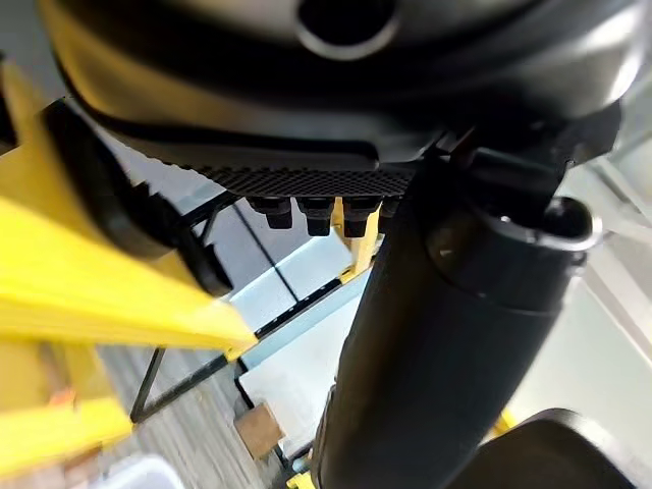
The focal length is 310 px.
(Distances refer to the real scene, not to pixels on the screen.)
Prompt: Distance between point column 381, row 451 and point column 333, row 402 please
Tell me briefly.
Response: Around 1.9 cm, point to point.

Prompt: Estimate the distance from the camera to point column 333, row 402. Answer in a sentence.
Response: I'd estimate 9.4 cm.

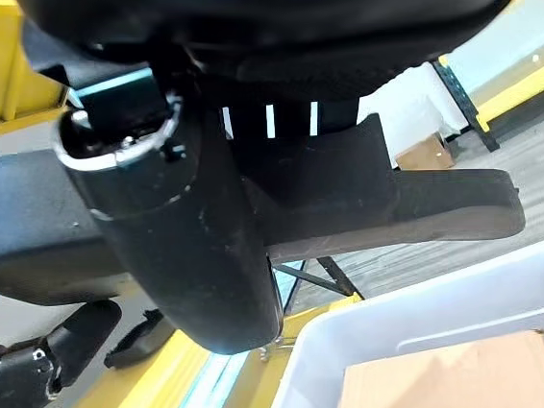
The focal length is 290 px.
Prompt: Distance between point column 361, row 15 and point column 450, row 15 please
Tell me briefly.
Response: Around 1.4 cm, point to point.

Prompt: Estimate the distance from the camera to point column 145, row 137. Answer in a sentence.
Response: I'd estimate 5.3 cm.

